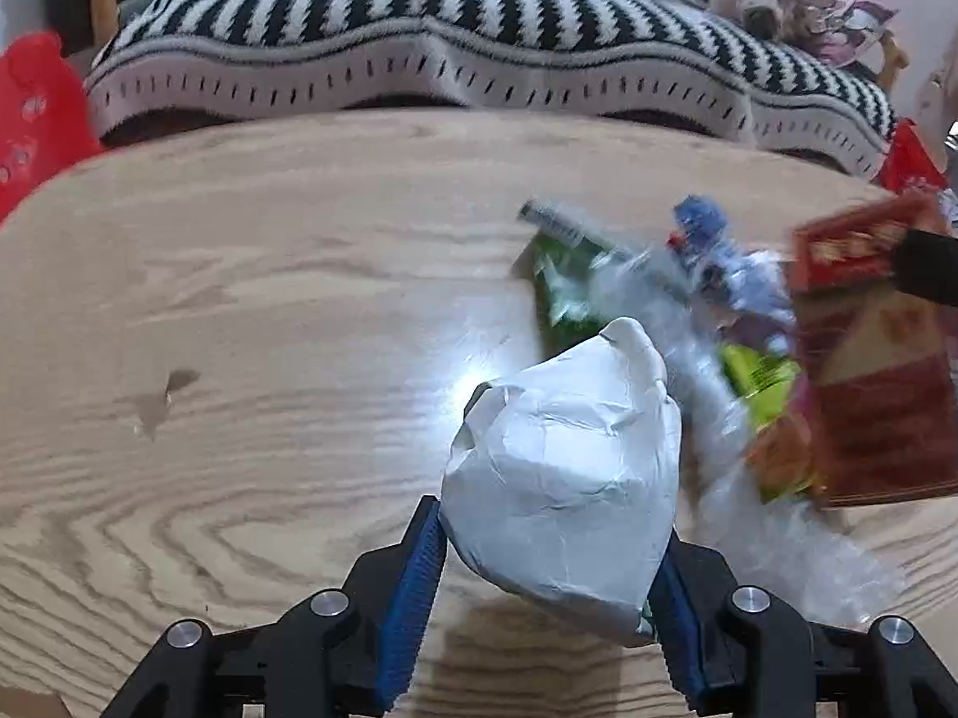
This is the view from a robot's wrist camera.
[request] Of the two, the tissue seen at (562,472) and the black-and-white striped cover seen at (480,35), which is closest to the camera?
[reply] The tissue is closer.
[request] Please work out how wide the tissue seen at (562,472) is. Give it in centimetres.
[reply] Something like 5.0 centimetres.
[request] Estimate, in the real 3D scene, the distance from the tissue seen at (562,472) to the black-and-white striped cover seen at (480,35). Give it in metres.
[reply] Around 0.760 metres.
